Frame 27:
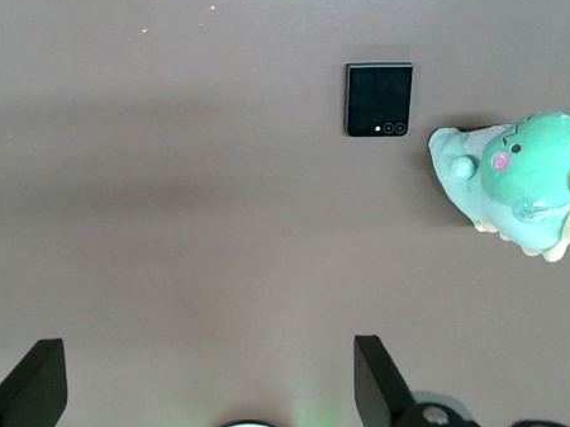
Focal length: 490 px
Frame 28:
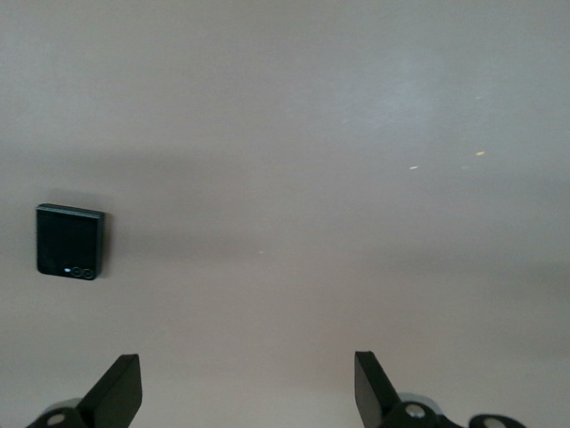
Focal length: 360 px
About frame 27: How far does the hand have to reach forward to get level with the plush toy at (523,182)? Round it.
10 inches

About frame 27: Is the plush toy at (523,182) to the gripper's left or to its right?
Right

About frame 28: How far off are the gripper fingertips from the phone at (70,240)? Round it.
13 inches

